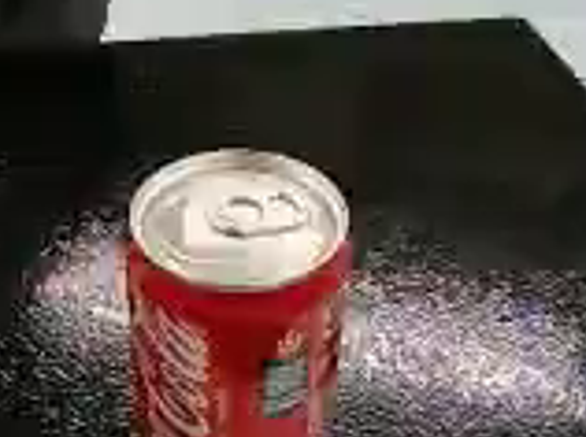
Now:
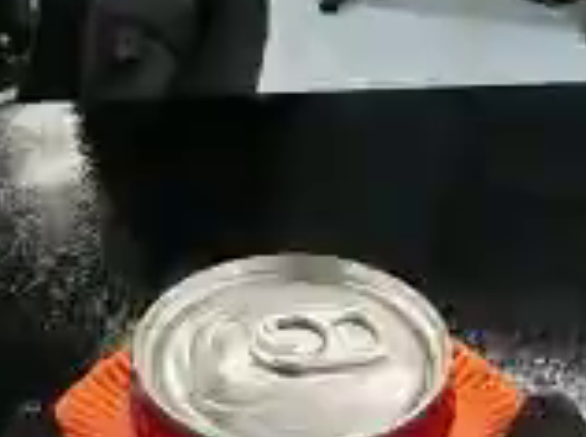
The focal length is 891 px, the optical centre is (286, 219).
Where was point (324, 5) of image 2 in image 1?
out of view
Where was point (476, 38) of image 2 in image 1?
out of view
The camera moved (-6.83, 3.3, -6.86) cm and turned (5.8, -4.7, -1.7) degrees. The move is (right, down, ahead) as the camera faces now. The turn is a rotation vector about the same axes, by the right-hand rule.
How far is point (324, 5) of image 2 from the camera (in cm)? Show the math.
Same point in image 1: out of view, so can't triangulate
Depth ≈ 306.6 cm
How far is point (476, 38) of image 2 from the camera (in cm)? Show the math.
Same point in image 1: out of view, so can't triangulate
Depth ≈ 287.0 cm
